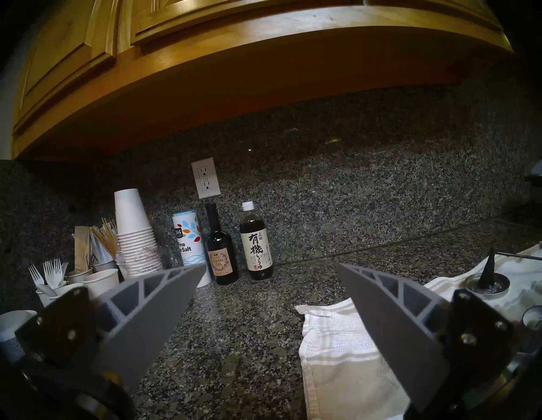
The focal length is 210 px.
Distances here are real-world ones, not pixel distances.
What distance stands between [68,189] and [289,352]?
76.8cm

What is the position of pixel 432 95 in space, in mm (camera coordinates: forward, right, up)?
(526, 492, 349)

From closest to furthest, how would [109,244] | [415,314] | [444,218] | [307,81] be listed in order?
1. [415,314]
2. [307,81]
3. [109,244]
4. [444,218]

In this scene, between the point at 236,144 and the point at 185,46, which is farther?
the point at 236,144

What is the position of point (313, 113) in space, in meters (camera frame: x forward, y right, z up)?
(0.560, 0.122, 0.273)

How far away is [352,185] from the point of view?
57.6 centimetres

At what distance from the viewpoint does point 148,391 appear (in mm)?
214

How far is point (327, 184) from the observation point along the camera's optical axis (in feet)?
1.902

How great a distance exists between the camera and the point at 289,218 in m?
0.597

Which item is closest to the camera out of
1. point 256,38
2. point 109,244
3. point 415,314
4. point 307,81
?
point 415,314

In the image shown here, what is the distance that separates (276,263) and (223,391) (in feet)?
1.348

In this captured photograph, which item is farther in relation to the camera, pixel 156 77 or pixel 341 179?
pixel 341 179

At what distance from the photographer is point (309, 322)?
0.316 m

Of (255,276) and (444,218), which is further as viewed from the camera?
(444,218)

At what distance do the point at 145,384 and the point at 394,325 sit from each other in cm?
33.4

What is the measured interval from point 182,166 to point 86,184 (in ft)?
1.226

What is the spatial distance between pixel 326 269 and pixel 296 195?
218mm

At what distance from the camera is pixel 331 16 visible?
0.275m

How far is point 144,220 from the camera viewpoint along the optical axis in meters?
0.496

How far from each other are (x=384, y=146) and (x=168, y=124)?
611mm

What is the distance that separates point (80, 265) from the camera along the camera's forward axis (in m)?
0.511

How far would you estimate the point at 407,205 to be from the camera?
57.2cm

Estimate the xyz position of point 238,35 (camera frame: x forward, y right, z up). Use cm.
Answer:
(28.7, -4.9, 27.6)
